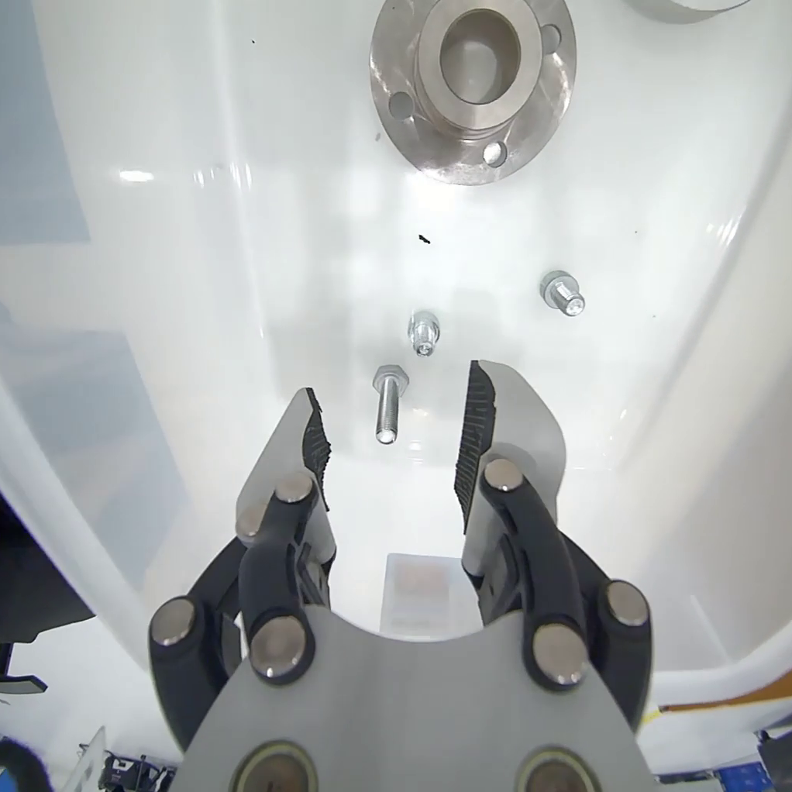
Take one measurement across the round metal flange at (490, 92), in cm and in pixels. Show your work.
Real span ≈ 5.5 cm
Edge pixels: (372, 92), (571, 92)
Apparent span = 571 − 372 = 199 px
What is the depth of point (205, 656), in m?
0.06
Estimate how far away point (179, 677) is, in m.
0.06
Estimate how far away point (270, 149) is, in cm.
11.4
